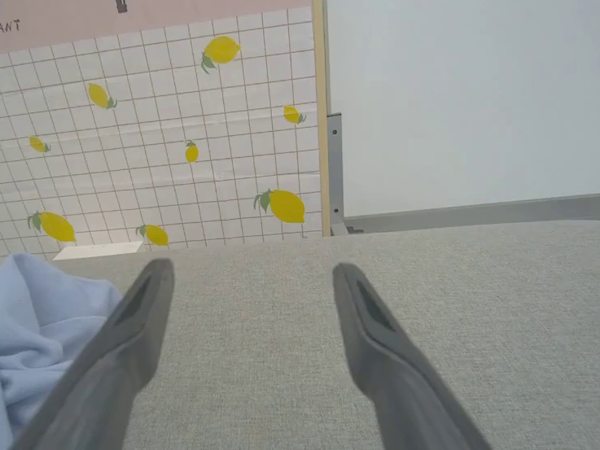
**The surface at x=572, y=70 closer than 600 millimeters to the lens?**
no

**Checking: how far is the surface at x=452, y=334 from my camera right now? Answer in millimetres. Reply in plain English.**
The surface at x=452, y=334 sits about 290 millimeters away.

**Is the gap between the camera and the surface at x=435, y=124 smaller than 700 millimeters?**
no

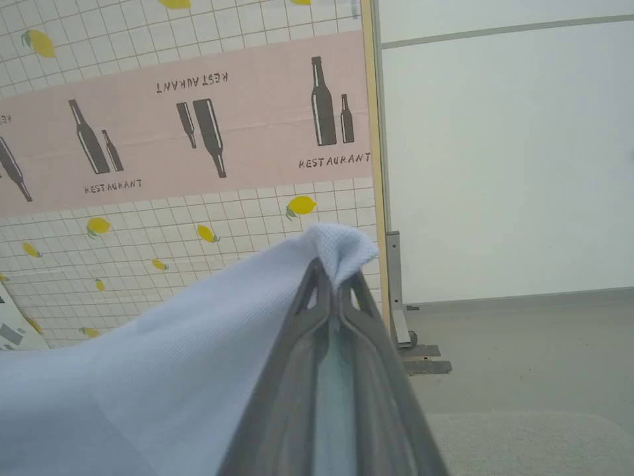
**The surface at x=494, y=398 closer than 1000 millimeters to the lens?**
yes

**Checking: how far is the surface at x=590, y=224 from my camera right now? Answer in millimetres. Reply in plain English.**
The surface at x=590, y=224 sits about 897 millimeters away.

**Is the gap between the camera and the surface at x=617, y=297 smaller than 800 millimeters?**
no

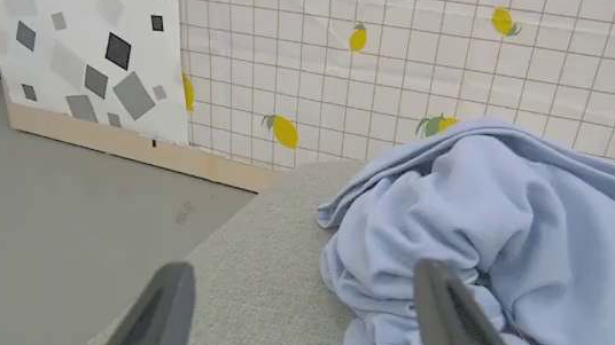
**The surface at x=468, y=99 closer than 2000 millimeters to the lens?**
yes

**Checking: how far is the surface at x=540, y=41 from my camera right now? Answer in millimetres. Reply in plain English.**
The surface at x=540, y=41 sits about 874 millimeters away.

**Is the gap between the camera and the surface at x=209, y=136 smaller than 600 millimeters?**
no

